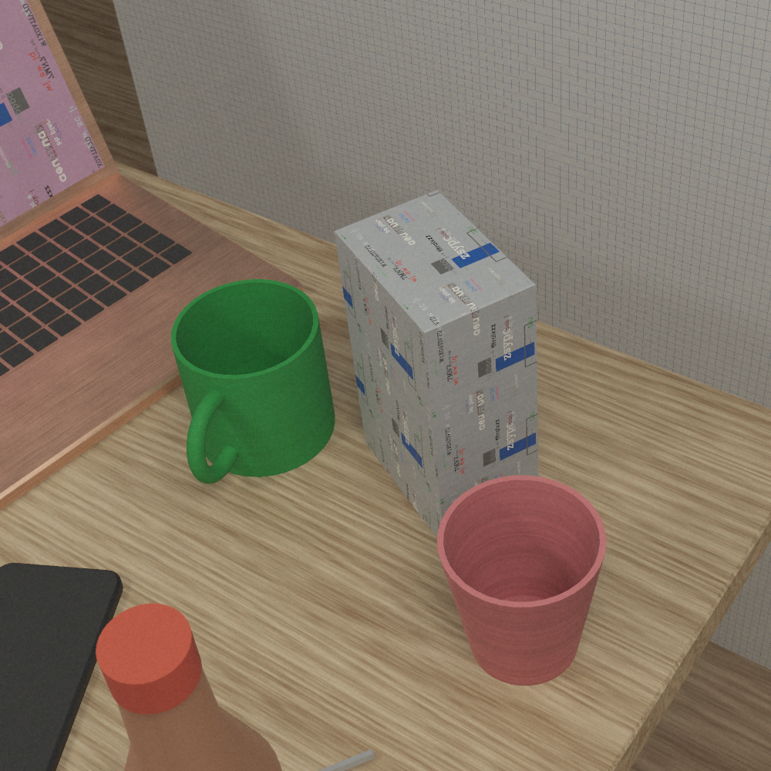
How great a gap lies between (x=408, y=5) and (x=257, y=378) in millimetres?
547

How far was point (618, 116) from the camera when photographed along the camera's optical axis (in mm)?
1076

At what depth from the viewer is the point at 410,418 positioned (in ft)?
2.21

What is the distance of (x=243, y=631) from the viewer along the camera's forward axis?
2.251ft

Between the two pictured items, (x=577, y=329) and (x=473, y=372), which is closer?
(x=473, y=372)

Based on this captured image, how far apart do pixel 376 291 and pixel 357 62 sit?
631mm

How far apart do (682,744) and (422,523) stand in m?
0.77

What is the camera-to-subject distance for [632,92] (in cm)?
105.2

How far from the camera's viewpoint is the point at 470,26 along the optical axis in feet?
3.64

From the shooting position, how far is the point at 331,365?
0.83m

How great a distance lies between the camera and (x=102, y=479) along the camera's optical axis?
0.77 metres

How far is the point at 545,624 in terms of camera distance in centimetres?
59.7

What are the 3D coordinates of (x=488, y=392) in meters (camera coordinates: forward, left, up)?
(0.651, -0.052, -0.003)

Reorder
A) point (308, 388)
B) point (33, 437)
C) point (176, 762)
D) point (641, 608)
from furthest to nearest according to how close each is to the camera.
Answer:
1. point (33, 437)
2. point (308, 388)
3. point (641, 608)
4. point (176, 762)

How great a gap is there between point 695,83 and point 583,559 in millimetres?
515

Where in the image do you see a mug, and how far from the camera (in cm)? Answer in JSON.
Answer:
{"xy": [257, 405], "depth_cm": 72.3}

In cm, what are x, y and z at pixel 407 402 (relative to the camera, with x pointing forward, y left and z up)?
(66.8, -1.1, -0.9)

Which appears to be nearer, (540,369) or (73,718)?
(73,718)

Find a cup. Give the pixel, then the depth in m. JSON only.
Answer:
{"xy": [522, 563], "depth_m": 0.668}
